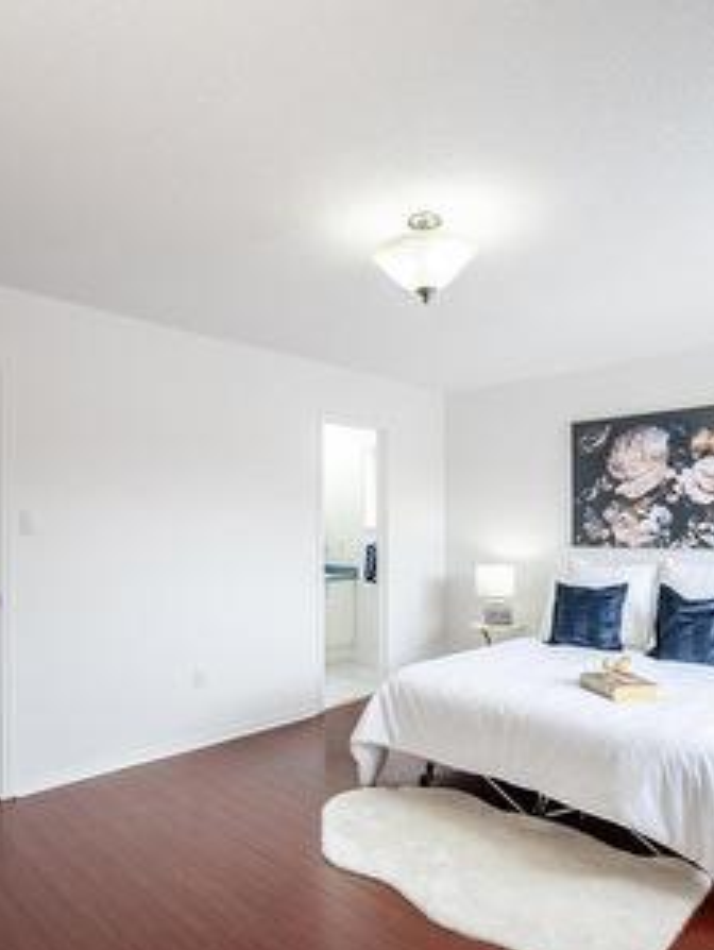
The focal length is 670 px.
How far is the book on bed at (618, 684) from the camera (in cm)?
289.9
